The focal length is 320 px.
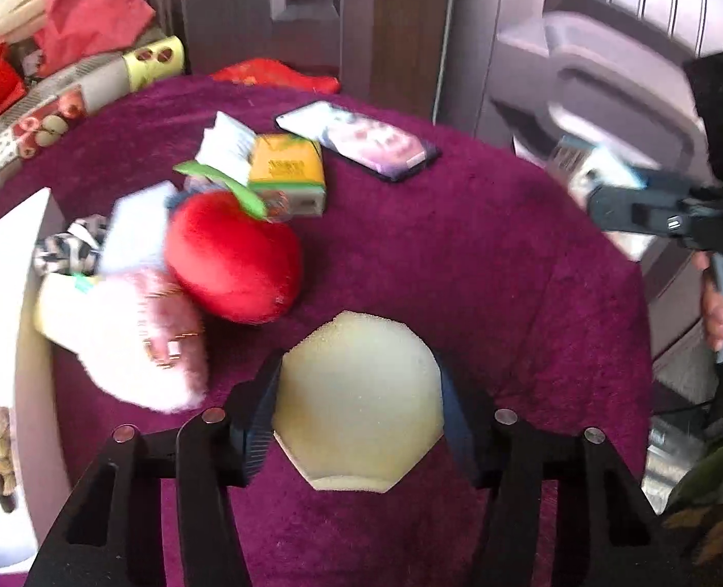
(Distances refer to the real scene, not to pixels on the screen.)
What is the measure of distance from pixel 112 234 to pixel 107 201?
0.093 meters

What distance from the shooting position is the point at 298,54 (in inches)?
23.29

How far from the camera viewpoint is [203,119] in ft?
1.009

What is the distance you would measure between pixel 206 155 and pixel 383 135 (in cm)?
15.8

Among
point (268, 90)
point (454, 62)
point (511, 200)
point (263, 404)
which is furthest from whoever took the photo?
point (454, 62)

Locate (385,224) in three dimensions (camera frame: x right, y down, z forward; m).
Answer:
(0.016, -0.046, 0.206)

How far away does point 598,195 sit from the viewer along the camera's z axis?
0.303 feet

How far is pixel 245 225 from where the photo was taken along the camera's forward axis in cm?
12.2

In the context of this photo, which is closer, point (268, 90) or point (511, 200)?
point (511, 200)

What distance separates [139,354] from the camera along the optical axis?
0.092 m

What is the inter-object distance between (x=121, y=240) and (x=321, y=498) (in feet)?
0.615

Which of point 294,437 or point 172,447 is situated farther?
point 294,437

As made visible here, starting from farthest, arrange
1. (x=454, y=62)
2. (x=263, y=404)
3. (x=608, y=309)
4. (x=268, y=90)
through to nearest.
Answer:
1. (x=454, y=62)
2. (x=268, y=90)
3. (x=608, y=309)
4. (x=263, y=404)

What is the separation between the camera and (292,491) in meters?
0.107

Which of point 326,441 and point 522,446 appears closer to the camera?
point 522,446

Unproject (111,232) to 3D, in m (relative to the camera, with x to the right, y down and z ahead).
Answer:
(-0.169, -0.039, 0.163)

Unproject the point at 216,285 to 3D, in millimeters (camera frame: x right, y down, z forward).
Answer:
(-56, -3, 114)

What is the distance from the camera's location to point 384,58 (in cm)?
39.4

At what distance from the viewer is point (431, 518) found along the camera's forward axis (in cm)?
10.3

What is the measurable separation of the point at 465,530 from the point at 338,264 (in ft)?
0.498

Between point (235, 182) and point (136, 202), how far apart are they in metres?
0.128

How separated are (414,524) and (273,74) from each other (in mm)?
837

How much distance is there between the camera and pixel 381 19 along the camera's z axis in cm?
34.4
